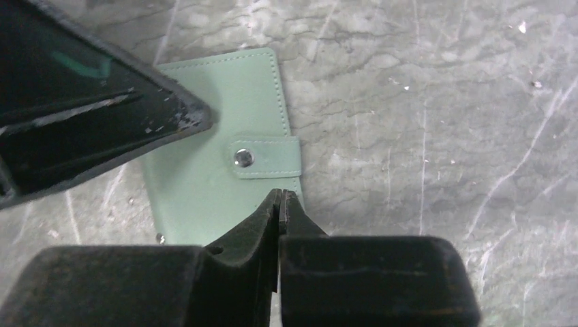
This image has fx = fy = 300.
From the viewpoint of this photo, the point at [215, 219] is 6.7 inches away.
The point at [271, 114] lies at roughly 6.4 inches from the camera.
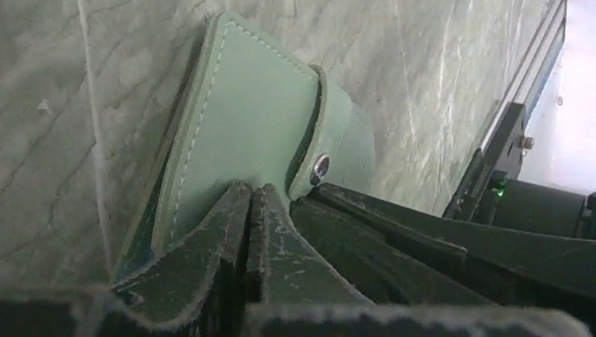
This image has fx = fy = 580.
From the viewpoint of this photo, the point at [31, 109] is 4.1 inches away.
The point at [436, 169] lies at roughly 12.8 inches from the camera.
